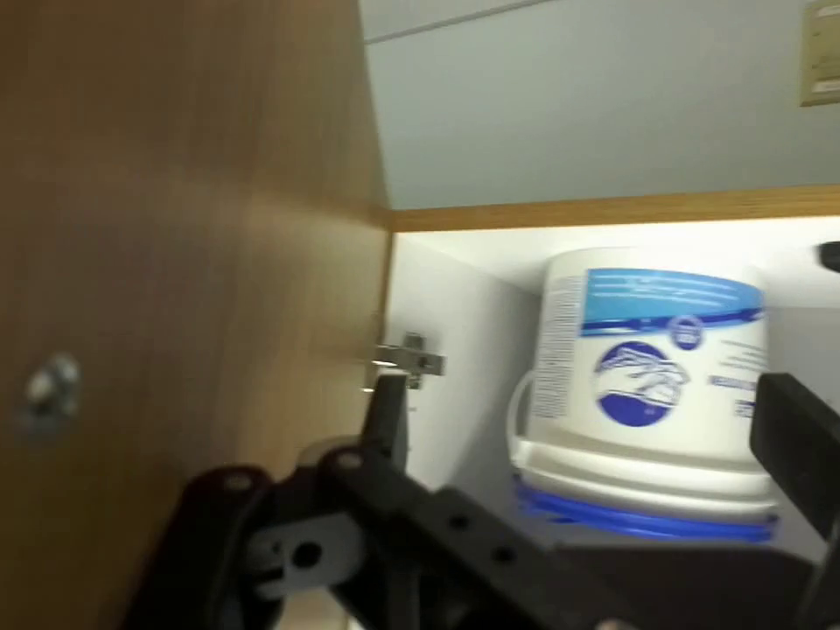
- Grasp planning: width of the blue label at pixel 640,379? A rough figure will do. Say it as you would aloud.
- Six centimetres
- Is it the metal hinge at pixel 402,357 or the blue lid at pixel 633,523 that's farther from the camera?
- The metal hinge
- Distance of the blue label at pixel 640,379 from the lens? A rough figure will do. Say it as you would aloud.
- Forty-three centimetres
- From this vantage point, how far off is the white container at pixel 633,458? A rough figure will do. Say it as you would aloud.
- Forty-three centimetres
